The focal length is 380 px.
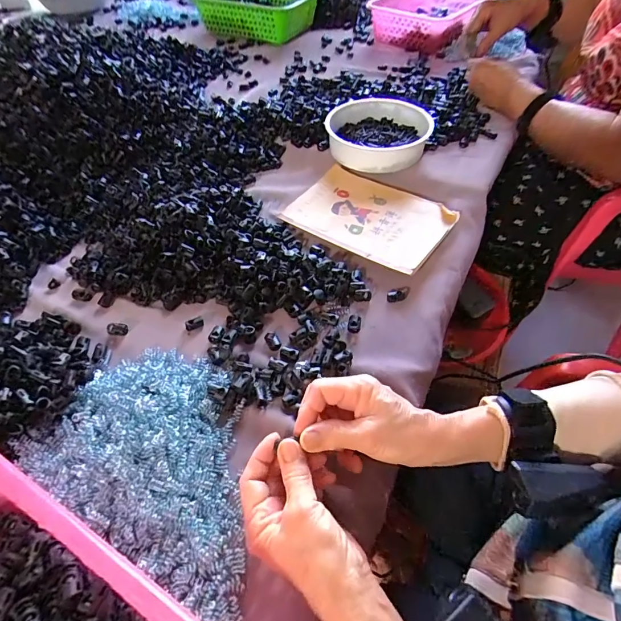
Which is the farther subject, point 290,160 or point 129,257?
point 290,160

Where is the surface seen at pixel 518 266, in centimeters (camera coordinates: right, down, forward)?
(42.7, -8.9, 77.6)

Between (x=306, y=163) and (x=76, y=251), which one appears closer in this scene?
(x=76, y=251)

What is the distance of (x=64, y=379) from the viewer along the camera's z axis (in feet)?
1.183

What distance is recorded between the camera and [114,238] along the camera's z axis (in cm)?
48.9

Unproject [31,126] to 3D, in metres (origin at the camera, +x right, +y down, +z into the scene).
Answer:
(-0.414, -0.273, 0.561)

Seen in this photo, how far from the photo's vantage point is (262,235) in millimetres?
485

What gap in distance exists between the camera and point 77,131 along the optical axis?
575 mm

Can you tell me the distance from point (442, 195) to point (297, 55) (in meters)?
0.565

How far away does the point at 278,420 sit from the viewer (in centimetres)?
35.2

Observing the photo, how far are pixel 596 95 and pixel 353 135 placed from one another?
0.404 metres

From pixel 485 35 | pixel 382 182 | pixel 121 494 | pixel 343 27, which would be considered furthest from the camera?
pixel 343 27

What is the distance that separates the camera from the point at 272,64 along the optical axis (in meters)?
0.855

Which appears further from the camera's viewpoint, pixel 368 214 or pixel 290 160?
pixel 290 160

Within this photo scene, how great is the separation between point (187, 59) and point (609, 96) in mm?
799

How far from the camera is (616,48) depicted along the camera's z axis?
0.565m

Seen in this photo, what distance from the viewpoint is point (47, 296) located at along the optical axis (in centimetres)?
46.1

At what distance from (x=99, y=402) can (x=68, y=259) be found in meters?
0.254

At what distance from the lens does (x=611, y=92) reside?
60.0cm

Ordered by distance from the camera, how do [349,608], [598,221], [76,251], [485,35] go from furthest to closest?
[485,35] > [598,221] > [76,251] > [349,608]

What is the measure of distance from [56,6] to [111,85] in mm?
845

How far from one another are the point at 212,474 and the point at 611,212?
74.6 cm

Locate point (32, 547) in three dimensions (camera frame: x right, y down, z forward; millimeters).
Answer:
(-197, 169, 269)
